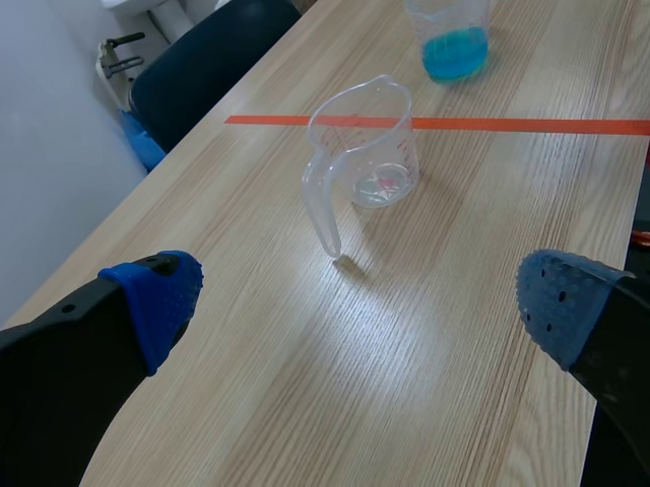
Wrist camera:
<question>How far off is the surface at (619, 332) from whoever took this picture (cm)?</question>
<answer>It's 7.7 centimetres away.</answer>
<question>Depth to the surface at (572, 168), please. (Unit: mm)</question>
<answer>About 333 millimetres.</answer>
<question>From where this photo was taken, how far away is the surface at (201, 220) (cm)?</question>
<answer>The depth is 48.3 centimetres.</answer>
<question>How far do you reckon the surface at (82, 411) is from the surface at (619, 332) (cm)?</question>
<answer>They're about 10.4 centimetres apart.</answer>
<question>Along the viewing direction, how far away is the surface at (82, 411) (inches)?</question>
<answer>Depth: 2.9 inches.</answer>
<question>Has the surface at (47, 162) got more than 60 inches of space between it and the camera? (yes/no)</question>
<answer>no</answer>
